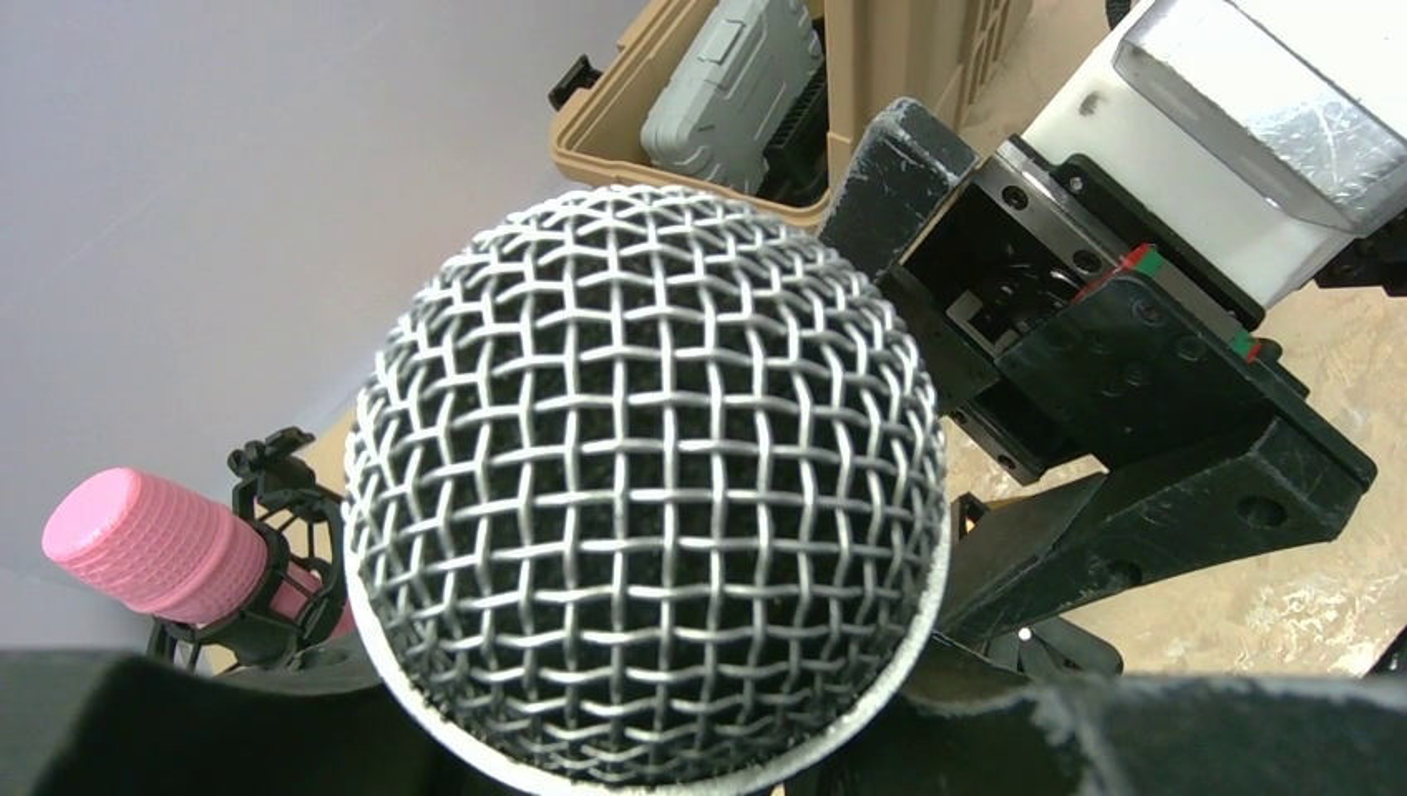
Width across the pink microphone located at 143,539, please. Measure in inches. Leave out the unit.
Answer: 1.7
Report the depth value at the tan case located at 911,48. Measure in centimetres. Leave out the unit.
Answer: 30.1
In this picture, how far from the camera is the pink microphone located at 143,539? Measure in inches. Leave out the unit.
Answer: 9.5
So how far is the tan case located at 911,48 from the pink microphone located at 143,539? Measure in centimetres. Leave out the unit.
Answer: 34.8
